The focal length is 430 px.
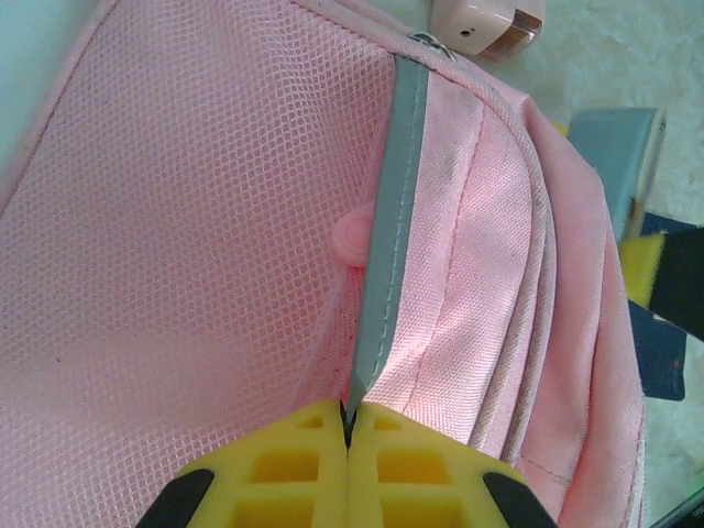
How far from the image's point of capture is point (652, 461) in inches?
17.15

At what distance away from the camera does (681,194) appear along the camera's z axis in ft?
1.556

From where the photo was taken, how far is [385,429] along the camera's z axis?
79mm

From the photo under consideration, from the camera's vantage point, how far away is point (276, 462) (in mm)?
73

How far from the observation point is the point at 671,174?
471 millimetres

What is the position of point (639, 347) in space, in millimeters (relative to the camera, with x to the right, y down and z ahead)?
(291, 78, 423)

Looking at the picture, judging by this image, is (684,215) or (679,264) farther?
(684,215)

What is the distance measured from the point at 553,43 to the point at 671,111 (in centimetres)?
17.6

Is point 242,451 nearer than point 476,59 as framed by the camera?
Yes

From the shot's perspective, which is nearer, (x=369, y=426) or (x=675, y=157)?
(x=369, y=426)

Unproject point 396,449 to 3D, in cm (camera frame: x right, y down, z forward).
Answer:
(0.9, 3.0, 7.2)

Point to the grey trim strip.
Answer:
(385, 237)

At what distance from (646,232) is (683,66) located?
211 mm

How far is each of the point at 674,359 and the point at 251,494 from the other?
516 mm

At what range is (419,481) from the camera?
74 millimetres

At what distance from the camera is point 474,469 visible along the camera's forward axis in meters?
0.065

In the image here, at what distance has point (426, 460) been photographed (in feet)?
0.235

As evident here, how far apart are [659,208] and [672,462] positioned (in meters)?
0.268
